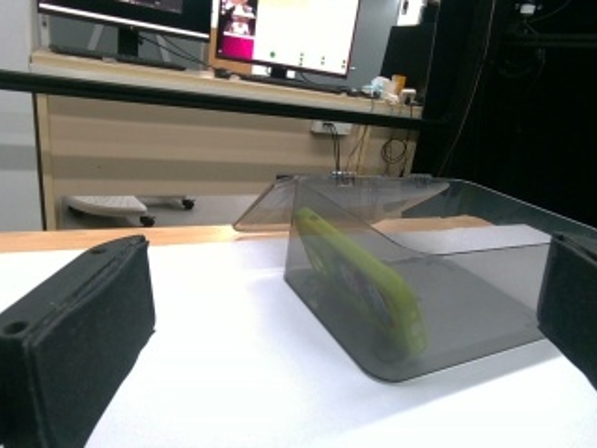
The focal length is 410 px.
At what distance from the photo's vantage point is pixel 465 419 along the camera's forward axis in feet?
0.832

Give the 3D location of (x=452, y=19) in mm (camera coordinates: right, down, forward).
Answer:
(525, -697, 1364)

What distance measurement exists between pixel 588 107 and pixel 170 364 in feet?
4.948

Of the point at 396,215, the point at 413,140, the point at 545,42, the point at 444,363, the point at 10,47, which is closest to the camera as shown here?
the point at 444,363

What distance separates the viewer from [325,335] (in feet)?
1.032

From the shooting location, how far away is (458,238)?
1.565ft

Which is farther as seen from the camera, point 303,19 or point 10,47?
point 303,19

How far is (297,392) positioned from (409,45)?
218.3 cm

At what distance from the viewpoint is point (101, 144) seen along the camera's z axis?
131.5 centimetres

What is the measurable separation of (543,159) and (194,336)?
1.511m

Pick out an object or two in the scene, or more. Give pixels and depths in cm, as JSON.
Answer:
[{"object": "box", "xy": [428, 271], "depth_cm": 24.1}]

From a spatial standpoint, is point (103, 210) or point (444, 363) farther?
point (103, 210)

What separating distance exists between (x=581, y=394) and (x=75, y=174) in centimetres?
141.0

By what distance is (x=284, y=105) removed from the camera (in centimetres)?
118.0

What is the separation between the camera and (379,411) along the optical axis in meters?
0.249

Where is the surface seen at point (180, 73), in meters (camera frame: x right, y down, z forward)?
(-0.408, -0.518, 1.395)

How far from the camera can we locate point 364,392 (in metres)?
0.263

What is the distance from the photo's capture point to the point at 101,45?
74.16 inches
